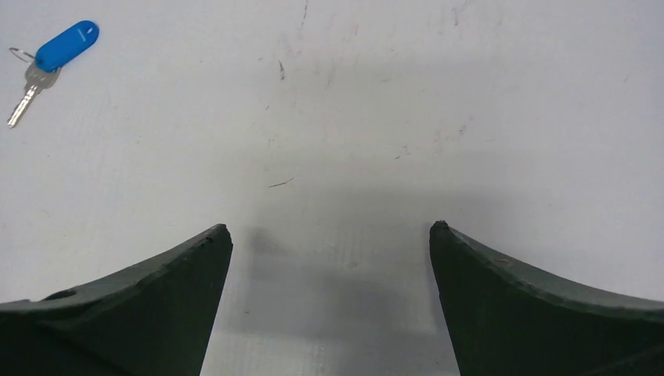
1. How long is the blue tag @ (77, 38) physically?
~1.9 inches
